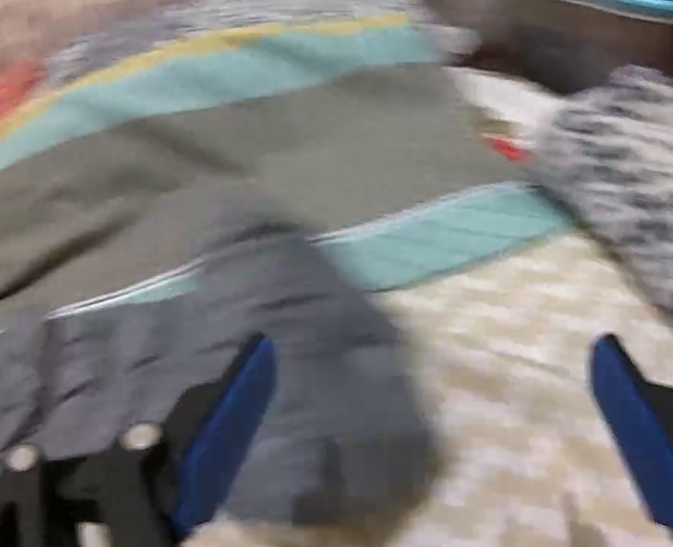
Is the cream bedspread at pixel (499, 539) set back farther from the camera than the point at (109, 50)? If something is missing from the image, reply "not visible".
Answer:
nope
